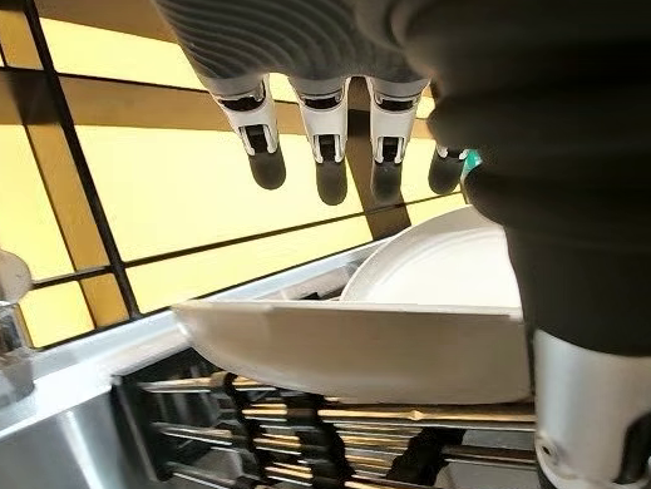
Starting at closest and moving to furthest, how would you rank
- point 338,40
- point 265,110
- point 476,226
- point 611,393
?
point 611,393, point 338,40, point 265,110, point 476,226

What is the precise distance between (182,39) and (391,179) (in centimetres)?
12.3

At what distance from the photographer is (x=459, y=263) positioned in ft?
0.873

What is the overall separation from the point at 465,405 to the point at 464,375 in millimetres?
16

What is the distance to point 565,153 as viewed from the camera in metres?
0.046

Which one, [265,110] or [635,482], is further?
[265,110]

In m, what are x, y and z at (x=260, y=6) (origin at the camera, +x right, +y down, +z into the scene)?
(-0.011, -0.042, 0.073)

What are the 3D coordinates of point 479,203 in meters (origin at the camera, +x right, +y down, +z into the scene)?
(0.024, -0.006, 0.061)

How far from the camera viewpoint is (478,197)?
6.1cm

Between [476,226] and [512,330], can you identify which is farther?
[476,226]

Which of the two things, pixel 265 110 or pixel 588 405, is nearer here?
pixel 588 405

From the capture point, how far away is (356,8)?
0.065 meters

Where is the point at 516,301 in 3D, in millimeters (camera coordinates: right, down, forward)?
(117, 35, 232)

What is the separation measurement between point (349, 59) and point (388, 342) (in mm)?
70

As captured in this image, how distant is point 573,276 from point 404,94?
0.107 meters

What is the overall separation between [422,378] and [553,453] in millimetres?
36

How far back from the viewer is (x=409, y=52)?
6.2cm

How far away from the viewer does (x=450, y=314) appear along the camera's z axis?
0.307ft

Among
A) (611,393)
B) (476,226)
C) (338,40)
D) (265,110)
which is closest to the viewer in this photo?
(611,393)

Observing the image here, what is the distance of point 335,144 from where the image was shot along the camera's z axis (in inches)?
7.07

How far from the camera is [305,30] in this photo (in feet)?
0.257

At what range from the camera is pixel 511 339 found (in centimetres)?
8.6
